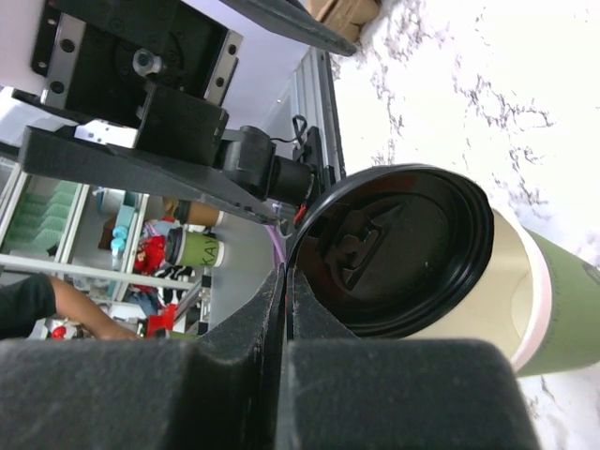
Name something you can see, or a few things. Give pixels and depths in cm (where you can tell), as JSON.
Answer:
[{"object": "lid", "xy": [403, 246], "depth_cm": 16.2}, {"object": "cup", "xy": [562, 304]}]

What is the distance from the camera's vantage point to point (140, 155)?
190 millimetres

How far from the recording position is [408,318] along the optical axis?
0.17m

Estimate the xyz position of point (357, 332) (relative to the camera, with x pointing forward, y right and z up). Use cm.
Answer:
(16.9, 2.5, -4.8)

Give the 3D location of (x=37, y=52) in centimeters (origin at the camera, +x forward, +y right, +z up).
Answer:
(17.0, -12.4, 8.1)

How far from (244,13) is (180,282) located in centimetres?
205.0

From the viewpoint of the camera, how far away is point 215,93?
224mm

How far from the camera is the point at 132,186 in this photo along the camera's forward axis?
0.603 feet

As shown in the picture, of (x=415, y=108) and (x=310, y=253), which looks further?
(x=415, y=108)

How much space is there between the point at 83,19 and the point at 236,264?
0.63 meters

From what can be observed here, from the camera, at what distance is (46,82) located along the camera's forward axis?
17.4 cm

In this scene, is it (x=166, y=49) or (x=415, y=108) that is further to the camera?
(x=415, y=108)

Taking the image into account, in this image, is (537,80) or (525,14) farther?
(525,14)

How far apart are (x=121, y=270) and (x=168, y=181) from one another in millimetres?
2092

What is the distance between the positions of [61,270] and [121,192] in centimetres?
59.6

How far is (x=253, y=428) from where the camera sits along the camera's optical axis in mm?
65

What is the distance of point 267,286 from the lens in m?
0.12

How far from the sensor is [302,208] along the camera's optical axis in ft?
1.75
